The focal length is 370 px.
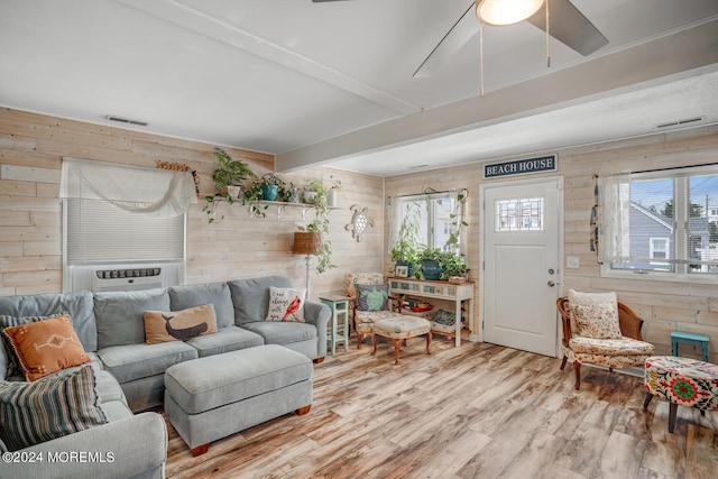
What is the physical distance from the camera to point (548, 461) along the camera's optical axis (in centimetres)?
233

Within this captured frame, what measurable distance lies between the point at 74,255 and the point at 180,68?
215 centimetres

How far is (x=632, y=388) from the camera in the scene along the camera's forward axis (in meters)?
3.43

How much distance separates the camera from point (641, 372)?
12.1ft

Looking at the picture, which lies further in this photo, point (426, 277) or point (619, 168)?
point (426, 277)

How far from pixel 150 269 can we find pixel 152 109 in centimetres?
160

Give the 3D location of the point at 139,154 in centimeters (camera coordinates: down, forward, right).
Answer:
(-85, 369, -220)

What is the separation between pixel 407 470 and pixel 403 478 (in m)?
0.08

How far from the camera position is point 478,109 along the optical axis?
8.77 feet

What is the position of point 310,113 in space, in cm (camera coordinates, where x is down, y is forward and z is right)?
(-108, 318, -42)

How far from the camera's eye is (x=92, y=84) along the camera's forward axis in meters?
2.62

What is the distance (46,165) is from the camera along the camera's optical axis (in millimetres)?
3213

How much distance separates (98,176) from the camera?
3422 mm

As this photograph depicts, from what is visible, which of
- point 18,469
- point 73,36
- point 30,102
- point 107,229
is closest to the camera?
point 18,469

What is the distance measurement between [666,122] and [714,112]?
31cm

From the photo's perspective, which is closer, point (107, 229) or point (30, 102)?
point (30, 102)

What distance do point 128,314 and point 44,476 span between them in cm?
214

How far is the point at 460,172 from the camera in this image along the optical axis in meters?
5.12

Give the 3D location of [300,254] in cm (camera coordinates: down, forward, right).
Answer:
(19, 474, -76)

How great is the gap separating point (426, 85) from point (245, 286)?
9.31 feet

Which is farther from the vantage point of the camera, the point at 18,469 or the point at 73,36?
the point at 73,36

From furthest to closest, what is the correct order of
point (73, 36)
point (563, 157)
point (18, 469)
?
point (563, 157), point (73, 36), point (18, 469)

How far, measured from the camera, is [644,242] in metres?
3.68
